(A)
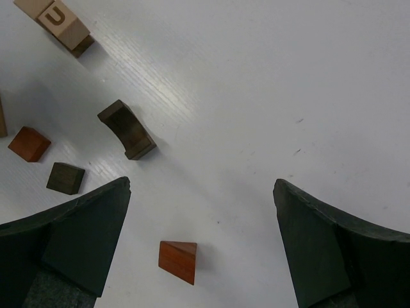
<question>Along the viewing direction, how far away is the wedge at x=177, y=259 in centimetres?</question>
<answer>26.0</answer>
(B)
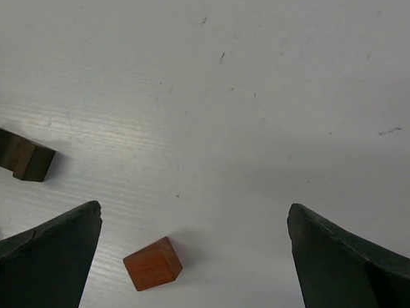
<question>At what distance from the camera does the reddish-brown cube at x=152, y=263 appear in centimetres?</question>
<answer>23.4</answer>
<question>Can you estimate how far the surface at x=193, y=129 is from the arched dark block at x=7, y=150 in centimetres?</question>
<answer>15.4</answer>
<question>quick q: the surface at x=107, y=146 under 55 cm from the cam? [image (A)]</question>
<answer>yes</answer>
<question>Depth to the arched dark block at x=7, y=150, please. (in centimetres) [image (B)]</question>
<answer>26.7</answer>
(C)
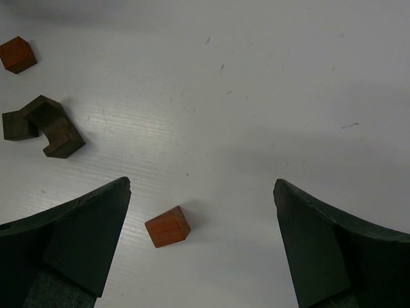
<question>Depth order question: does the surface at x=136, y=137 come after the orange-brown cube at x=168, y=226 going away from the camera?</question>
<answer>yes</answer>
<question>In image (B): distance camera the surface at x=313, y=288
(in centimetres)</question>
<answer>11.2</answer>
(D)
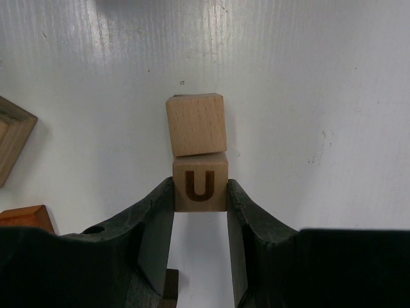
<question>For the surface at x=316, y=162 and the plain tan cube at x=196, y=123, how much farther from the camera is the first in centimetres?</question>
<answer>6.2</answer>
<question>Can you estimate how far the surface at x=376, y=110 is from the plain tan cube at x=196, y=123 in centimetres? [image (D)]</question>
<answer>14.3</answer>
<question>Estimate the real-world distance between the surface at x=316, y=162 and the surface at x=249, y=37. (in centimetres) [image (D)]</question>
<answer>10.4</answer>
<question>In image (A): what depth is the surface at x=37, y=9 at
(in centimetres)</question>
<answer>25.3</answer>
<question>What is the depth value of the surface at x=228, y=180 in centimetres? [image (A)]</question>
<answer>29.0</answer>
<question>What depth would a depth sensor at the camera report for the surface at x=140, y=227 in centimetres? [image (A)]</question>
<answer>28.6</answer>
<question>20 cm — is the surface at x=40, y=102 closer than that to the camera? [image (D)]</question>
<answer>yes</answer>
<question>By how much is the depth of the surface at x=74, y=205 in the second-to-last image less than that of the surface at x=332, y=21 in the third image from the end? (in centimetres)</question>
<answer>18.0</answer>
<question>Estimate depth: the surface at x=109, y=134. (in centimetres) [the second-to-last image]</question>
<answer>27.8</answer>
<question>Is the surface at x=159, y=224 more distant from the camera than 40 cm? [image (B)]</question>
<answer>no</answer>
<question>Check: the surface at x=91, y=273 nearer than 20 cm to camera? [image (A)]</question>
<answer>yes</answer>
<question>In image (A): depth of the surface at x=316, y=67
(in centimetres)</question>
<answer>29.7</answer>
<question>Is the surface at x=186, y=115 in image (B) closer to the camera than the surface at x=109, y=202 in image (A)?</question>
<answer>no</answer>
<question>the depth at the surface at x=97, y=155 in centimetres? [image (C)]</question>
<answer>27.7</answer>
